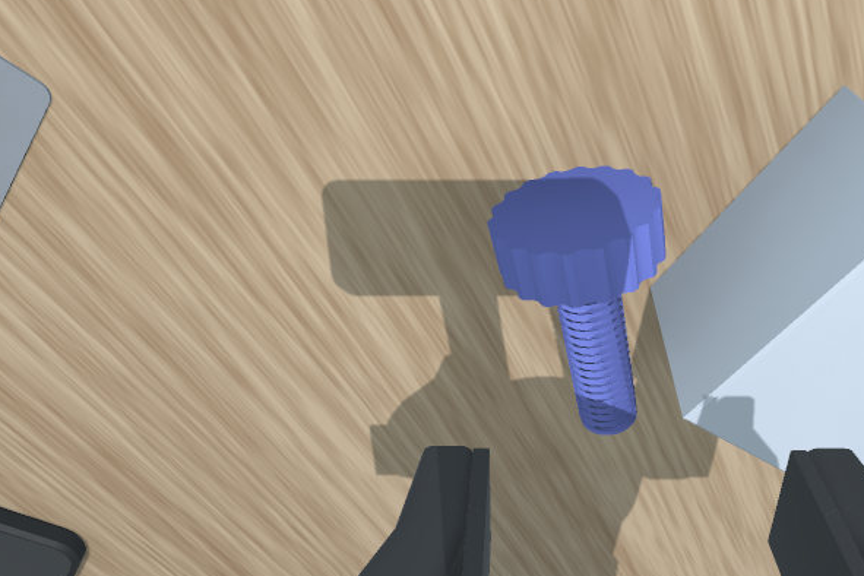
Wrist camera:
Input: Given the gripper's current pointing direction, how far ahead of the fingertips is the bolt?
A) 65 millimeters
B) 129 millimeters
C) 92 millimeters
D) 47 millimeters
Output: D
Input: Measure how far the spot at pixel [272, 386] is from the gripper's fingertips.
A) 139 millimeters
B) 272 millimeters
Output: A
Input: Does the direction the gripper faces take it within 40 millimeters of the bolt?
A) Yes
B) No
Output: A
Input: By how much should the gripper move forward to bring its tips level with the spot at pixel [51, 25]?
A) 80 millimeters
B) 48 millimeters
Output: A
